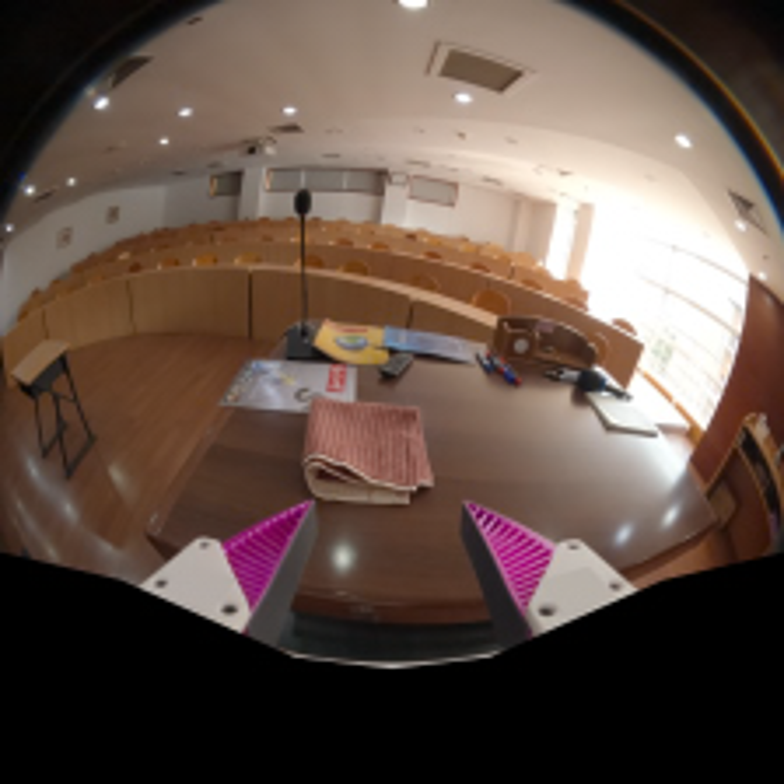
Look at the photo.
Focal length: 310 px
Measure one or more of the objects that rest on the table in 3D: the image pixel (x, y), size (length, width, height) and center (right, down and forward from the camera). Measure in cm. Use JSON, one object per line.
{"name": "folded red towel", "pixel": [365, 453], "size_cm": [19.5, 17.8, 6.2], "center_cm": [-3.5, 8.6, 47.6]}

